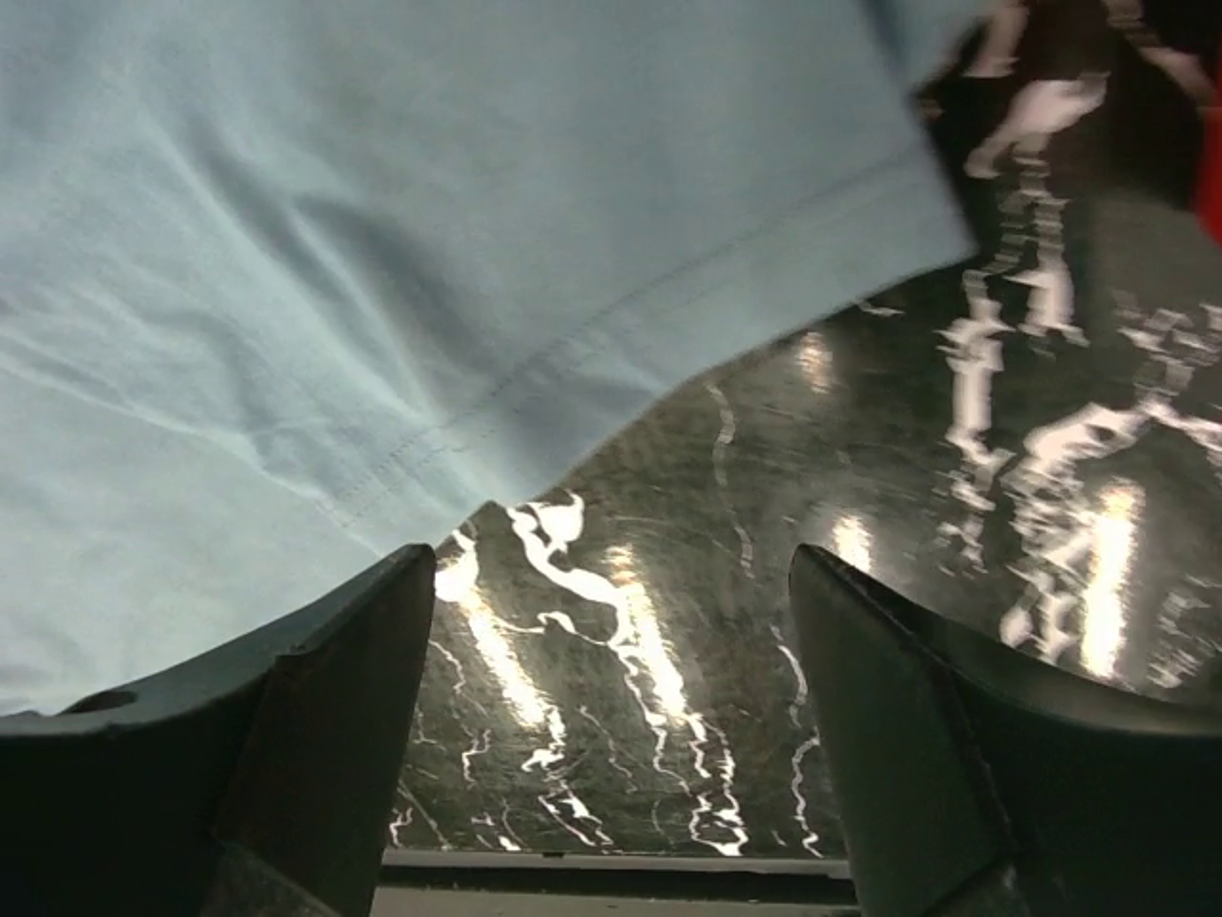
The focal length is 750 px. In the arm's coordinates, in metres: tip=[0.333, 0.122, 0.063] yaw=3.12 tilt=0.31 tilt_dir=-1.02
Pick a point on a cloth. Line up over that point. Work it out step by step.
Cloth: at (350, 266)
Where the gripper would land: (648, 416)
Error right in the picture ≈ -0.073 m
Error up in the picture ≈ 0.038 m
Picture right, in the arm's axes = (cos(yaw), sin(yaw)) = (cos(3.12), sin(3.12)) = (-1.000, 0.022)
Picture up, in the arm's axes = (-sin(yaw), cos(yaw)) = (-0.022, -1.000)
Move = error right * picture right + error up * picture up = -0.073 * (-1.000, 0.022) + 0.038 * (-0.022, -1.000) = (0.072, -0.040) m
Target = tip + move = (0.333, 0.122) + (0.072, -0.040) = (0.405, 0.082) m
Distance to move = sqrt(0.072^2 + (-0.040)^2) = 0.082 m
Lined up before the move (within 0.02 m)? 0.082 >= 0.02, so no
